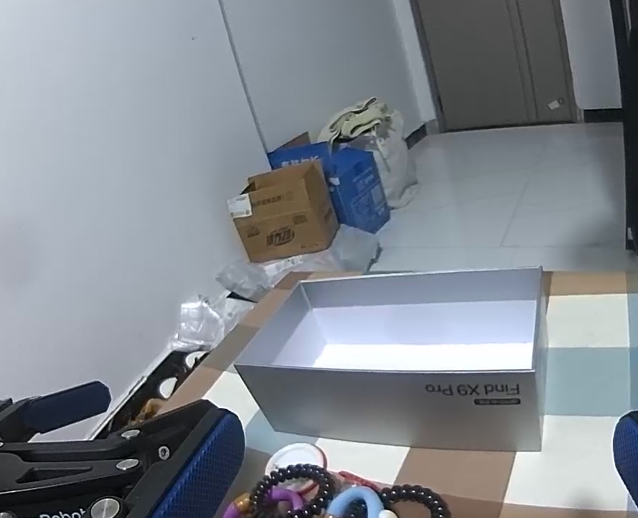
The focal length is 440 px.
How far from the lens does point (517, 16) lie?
1.99 meters

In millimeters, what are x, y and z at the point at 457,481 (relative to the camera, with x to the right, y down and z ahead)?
(70, 121, 210)

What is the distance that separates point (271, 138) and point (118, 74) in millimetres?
643

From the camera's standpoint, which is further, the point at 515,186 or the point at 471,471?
the point at 515,186

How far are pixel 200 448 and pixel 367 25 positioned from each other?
7.660 ft

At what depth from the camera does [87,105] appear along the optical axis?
0.98 metres

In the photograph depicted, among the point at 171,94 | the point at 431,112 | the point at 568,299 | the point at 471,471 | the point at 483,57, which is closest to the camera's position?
the point at 471,471

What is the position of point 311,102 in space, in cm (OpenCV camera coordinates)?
(-5.2, -63.0, 173.0)

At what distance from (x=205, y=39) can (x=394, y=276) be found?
1272 mm

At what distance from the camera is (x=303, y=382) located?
0.25 meters

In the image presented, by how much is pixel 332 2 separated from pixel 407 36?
74.5cm

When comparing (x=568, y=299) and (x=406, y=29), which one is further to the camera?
(x=406, y=29)

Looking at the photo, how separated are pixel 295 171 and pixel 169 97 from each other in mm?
459

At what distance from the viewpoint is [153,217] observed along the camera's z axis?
1.17m

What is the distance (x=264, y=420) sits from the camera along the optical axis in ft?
1.02

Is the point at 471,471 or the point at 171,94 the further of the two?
the point at 171,94

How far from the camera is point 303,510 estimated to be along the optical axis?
20.3cm

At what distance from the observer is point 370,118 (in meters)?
1.51

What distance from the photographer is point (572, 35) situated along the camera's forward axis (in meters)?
1.87

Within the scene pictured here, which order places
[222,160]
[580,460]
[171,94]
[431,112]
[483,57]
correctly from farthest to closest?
[431,112]
[483,57]
[222,160]
[171,94]
[580,460]

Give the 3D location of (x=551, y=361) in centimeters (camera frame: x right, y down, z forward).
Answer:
(15.2, 6.8, 25.8)

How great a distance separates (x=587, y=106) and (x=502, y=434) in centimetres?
246.4

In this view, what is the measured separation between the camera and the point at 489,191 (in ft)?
5.28
